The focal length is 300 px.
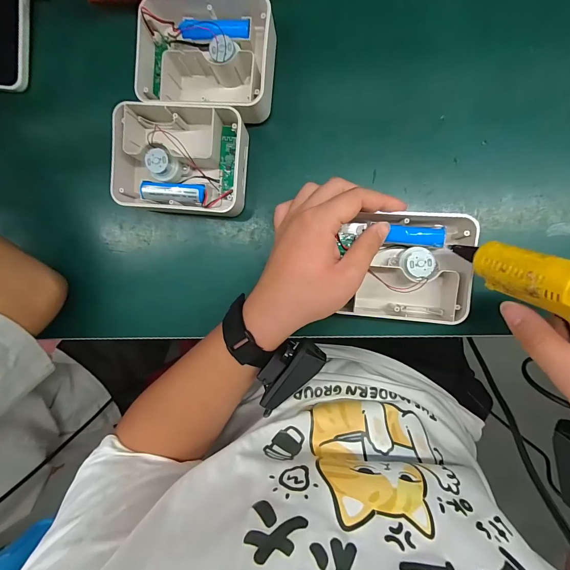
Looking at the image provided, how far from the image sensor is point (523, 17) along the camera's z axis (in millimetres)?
283

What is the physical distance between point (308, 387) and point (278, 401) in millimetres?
94

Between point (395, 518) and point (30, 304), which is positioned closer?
point (395, 518)

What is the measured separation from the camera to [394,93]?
0.302 meters

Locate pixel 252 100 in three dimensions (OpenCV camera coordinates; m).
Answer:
(-0.030, -0.171, 0.281)

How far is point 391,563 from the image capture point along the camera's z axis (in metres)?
0.205

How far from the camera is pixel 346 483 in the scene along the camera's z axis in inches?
10.20

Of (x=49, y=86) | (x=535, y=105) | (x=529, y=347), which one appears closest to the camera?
(x=529, y=347)

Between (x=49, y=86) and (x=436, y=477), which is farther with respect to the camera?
(x=49, y=86)

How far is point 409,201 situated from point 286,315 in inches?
7.01

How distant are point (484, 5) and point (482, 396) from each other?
47.9cm

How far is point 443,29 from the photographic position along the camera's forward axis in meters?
0.286

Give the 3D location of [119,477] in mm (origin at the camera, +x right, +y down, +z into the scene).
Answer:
(-153, 178, 282)

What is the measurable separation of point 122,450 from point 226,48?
40.5 centimetres

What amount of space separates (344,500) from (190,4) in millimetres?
462

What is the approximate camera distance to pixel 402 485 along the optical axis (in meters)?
0.264

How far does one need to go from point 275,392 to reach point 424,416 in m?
0.204

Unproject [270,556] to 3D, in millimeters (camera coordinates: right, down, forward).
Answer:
(-9, 175, 196)

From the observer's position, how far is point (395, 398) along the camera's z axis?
1.190 ft

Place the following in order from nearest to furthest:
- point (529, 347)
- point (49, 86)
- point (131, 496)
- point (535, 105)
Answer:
point (529, 347)
point (131, 496)
point (535, 105)
point (49, 86)

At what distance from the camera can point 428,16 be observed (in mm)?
284

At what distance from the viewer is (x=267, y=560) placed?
0.194 meters

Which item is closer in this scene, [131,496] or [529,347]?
[529,347]
